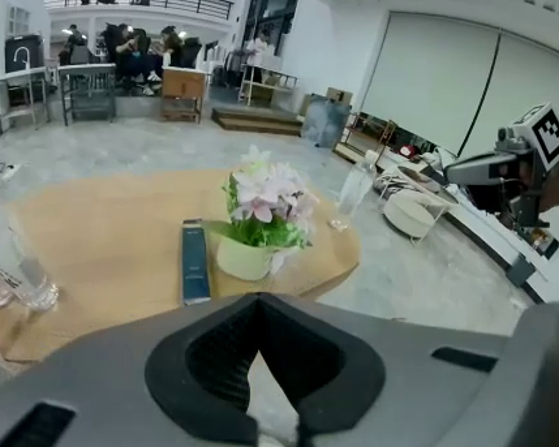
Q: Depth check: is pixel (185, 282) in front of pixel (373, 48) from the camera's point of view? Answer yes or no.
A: yes
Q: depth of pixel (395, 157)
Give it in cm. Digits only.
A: 259
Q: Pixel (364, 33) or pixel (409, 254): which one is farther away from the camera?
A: pixel (364, 33)
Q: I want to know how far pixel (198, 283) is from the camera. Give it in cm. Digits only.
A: 30
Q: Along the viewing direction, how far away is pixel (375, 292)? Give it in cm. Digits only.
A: 102
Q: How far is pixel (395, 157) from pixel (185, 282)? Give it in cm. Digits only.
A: 313
